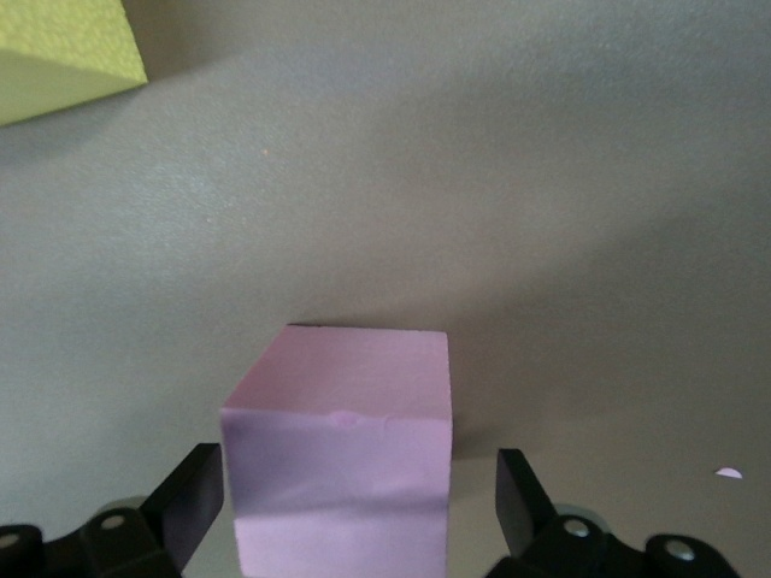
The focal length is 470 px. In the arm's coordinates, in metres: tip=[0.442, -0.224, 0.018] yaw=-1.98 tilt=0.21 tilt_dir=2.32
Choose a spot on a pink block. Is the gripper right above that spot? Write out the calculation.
Pink block: pixel (339, 420)
Where the gripper would land: (360, 470)
Offset right in the picture: about 0.001 m
Offset up in the picture: about 0.041 m
Picture right, in the arm's axes = (cos(yaw), sin(yaw)) = (cos(-1.98), sin(-1.98)) = (-0.398, -0.917)
Picture up, in the arm's axes = (-sin(yaw), cos(yaw)) = (0.917, -0.398)
Move = offset right * picture right + offset up * picture up = 0.001 * (-0.398, -0.917) + 0.041 * (0.917, -0.398) = (0.037, -0.017) m
Target = tip + move = (0.442, -0.224) + (0.037, -0.017) = (0.479, -0.241) m
Distance to move = sqrt(0.037^2 + (-0.017)^2) = 0.041 m
Lined up (within 0.02 m)? 0.041 >= 0.02, so no
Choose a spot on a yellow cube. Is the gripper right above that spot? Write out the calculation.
Yellow cube: pixel (68, 51)
Where the gripper would land: (360, 470)
Offset right in the picture: about -0.067 m
Offset up in the picture: about 0.134 m
Picture right, in the arm's axes = (cos(yaw), sin(yaw)) = (cos(-1.98), sin(-1.98)) = (-0.398, -0.917)
Picture up, in the arm's axes = (-sin(yaw), cos(yaw)) = (0.917, -0.398)
Move = offset right * picture right + offset up * picture up = -0.067 * (-0.398, -0.917) + 0.134 * (0.917, -0.398) = (0.150, 0.008) m
Target = tip + move = (0.442, -0.224) + (0.150, 0.008) = (0.592, -0.216) m
Distance to move = sqrt(0.150^2 + 0.008^2) = 0.150 m
Lined up (within 0.02 m)? 0.150 >= 0.02, so no
